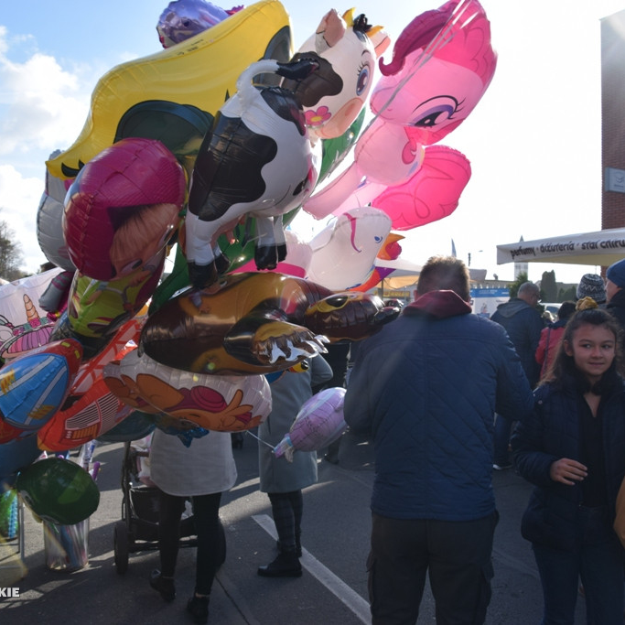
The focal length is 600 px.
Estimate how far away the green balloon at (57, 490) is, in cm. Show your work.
Opposite edges: (16, 490), (99, 490)
Physical size ≈ 34.0 cm
Size in pixels = 99 − 16 = 83 px
Depth = focal length × physical size ÷ size in pixels = 600 × 34.0 ÷ 83 = 245.8 cm
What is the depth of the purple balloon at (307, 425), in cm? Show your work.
Opposite edges: (339, 387), (291, 460)
Physical size ≈ 36.0 cm
Size in pixels = √((339 − 291)² + (460 − 387)²) = 87 px
Depth = focal length × physical size ÷ size in pixels = 600 × 36.0 ÷ 87 = 248.3 cm
